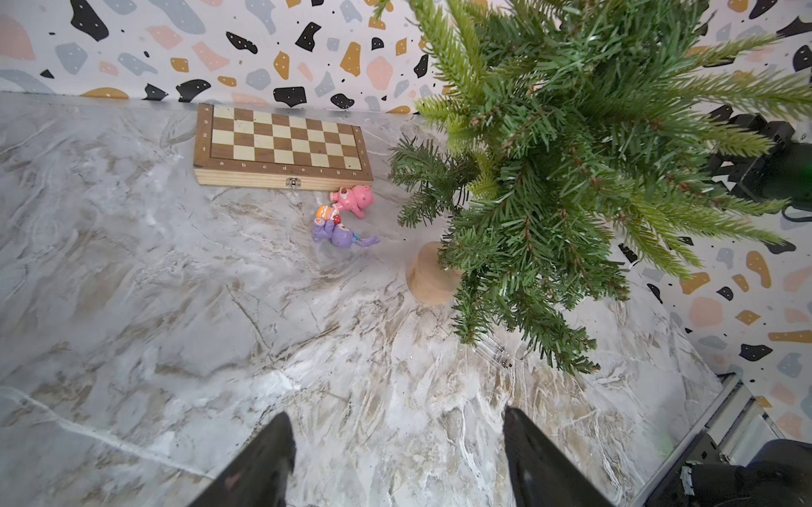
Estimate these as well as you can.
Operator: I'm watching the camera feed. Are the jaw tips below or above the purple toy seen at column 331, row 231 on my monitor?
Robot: below
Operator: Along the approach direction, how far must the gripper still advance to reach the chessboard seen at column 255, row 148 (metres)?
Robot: about 0.365 m
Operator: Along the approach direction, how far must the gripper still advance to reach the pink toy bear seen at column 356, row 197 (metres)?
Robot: about 0.365 m
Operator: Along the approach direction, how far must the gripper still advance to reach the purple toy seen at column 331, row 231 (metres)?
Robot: about 0.299 m
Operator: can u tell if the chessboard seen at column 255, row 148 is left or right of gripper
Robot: left
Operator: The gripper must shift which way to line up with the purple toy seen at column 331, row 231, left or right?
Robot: left
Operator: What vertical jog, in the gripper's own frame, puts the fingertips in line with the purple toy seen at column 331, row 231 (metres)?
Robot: down 0.049 m
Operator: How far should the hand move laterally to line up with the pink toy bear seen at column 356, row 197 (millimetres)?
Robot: left 68 mm
